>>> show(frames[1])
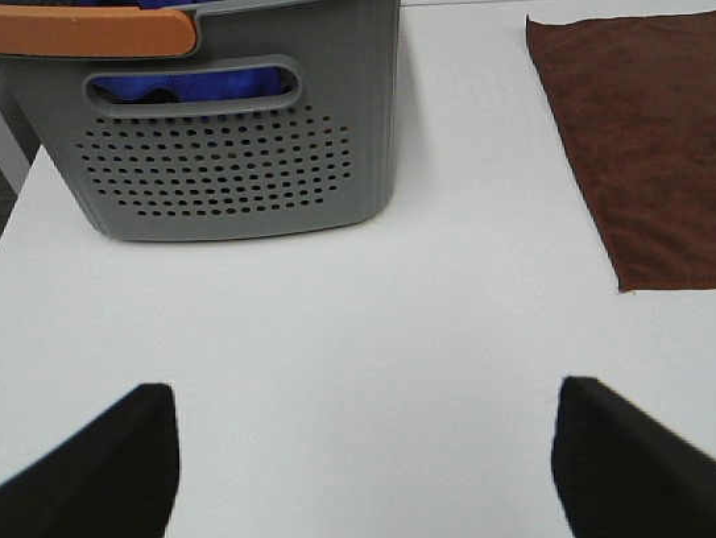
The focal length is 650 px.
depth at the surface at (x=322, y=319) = 438 mm
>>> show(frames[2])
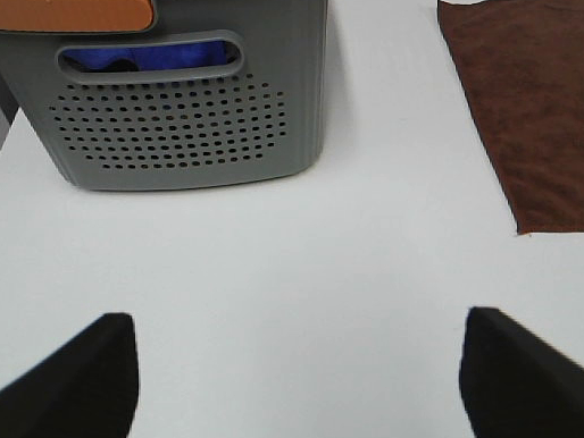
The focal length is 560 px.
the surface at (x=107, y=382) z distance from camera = 104 mm
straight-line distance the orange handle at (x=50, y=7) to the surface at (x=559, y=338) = 384 mm
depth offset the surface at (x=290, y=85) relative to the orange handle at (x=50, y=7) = 72 mm
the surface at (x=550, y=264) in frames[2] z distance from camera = 422 mm
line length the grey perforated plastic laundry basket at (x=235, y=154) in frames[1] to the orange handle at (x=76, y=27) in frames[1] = 114 mm
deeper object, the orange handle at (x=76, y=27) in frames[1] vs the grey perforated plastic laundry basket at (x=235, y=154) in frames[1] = the grey perforated plastic laundry basket
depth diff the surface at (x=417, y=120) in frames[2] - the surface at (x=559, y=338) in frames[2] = 143 mm
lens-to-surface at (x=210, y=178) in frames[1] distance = 424 mm
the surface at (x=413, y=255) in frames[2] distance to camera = 433 mm
